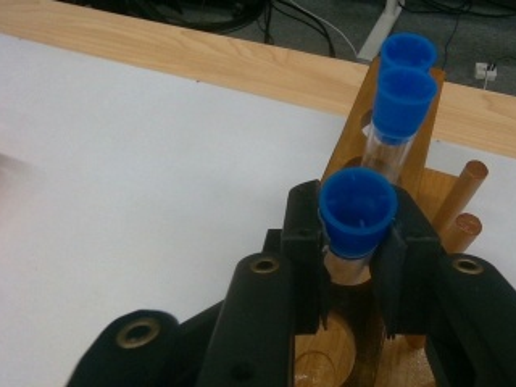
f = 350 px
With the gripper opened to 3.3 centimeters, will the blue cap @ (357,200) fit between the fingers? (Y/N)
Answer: Y
